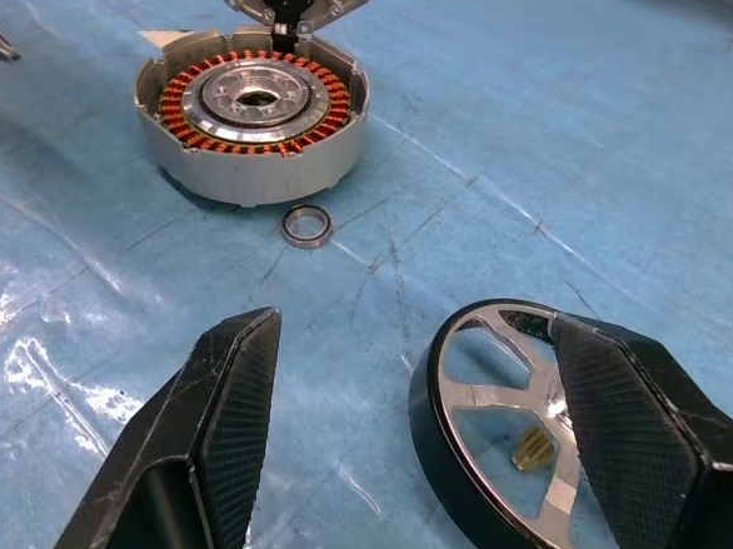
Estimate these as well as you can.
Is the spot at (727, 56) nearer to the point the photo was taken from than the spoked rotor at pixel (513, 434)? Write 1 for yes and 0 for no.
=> 0
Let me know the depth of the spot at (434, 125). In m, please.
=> It's roughly 0.252 m from the lens.
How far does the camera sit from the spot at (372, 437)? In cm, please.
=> It's roughly 15.3 cm from the lens.
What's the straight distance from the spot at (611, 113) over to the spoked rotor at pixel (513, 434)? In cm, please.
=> Straight line: 20.9 cm.
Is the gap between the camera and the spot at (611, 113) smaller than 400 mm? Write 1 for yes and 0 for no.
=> 1
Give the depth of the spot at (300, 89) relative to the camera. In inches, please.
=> Estimated at 8.3 in.
